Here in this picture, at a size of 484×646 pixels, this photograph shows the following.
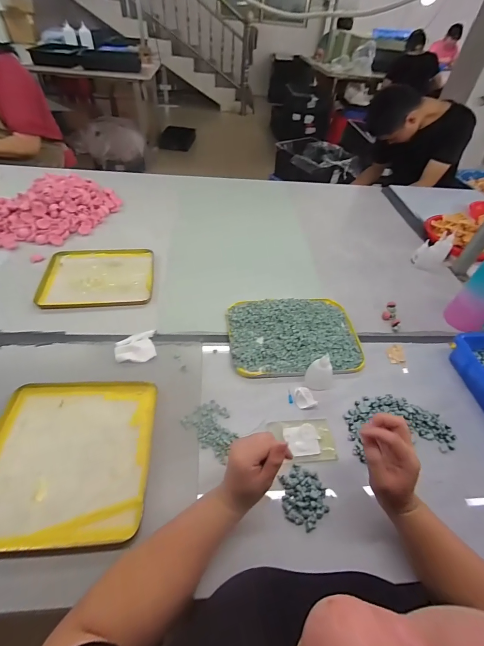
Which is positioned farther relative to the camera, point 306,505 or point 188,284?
point 188,284

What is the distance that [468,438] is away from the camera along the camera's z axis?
537mm

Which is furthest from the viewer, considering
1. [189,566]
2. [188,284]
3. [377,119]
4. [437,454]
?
[377,119]

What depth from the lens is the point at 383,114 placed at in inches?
52.34

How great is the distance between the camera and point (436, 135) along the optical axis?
1.302 meters

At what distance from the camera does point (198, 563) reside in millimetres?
361

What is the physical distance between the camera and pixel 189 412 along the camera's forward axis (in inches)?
21.06

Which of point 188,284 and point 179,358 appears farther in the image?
point 188,284

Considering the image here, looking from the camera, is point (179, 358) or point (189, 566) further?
point (179, 358)

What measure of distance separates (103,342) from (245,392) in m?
0.308

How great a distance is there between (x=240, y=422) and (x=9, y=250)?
2.462 ft

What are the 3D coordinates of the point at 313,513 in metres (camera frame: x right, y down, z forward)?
(0.102, 0.272, 0.439)

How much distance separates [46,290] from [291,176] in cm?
218.1

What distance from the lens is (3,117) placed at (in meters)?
1.230

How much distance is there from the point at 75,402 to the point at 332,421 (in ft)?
1.484

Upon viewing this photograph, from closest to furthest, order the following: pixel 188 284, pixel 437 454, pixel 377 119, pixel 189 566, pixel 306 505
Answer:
pixel 189 566 → pixel 306 505 → pixel 437 454 → pixel 188 284 → pixel 377 119

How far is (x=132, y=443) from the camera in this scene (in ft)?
1.617

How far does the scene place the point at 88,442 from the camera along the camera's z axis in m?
0.493

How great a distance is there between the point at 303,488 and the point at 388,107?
1.515 metres

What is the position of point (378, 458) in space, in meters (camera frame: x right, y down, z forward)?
(0.168, 0.168, 0.379)

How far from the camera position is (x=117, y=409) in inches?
20.87

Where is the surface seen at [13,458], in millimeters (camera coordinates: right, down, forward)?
(-349, 207, 468)

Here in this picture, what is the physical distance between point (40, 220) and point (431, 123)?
5.028 ft
